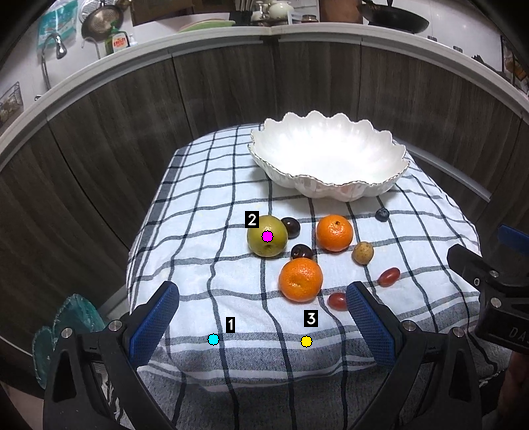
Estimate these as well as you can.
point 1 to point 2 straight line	12.5 cm
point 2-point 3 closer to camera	point 3
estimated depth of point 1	18.0 cm
